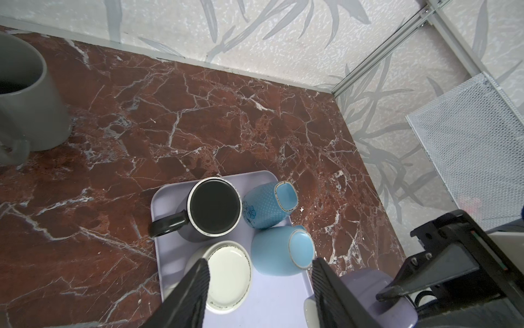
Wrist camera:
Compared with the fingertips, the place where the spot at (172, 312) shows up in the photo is lower.
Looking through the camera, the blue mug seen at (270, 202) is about 12.5 inches away.
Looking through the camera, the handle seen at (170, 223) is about 9.3 inches away.
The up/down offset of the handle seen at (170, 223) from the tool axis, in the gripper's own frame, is 3.2 inches down.
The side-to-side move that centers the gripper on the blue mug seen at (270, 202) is 0.7 inches to the right.
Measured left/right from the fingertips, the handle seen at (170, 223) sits 4.5 inches to the left.
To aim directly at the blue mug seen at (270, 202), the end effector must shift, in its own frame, down.
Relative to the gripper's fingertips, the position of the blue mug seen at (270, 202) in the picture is higher.
